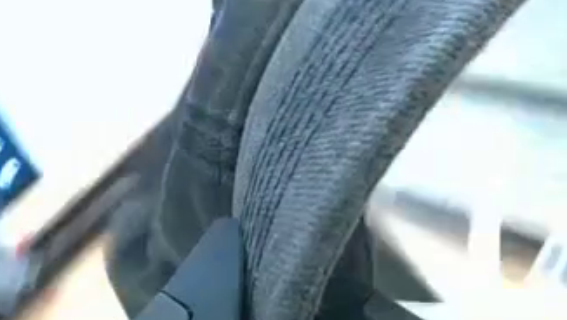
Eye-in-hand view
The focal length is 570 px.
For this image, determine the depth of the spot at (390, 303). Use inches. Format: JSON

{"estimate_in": 2.9}

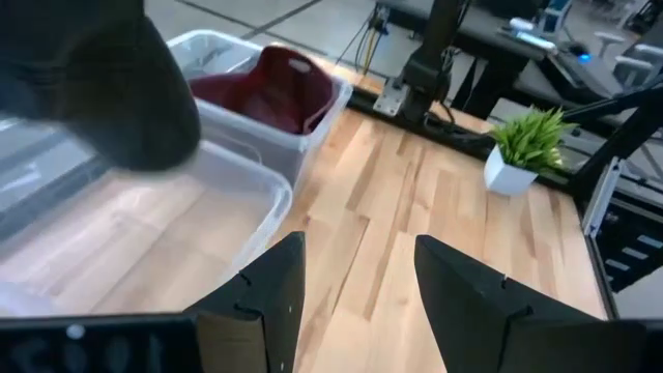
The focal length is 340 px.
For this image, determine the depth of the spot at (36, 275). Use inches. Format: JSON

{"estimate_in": 13.9}

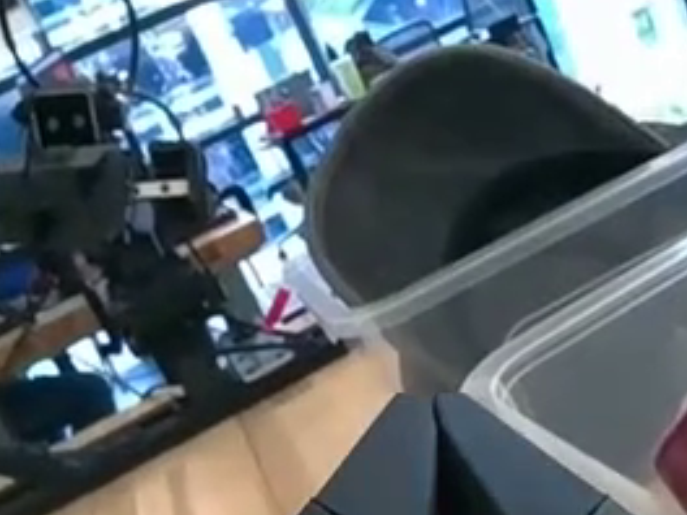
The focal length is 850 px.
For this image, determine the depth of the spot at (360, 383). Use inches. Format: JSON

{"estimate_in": 26.8}

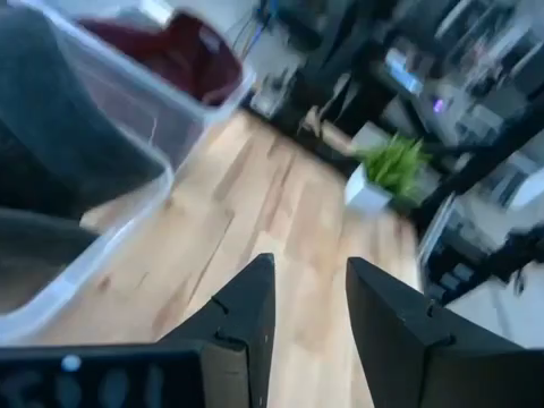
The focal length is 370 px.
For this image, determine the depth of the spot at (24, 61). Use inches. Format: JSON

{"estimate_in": 9.1}

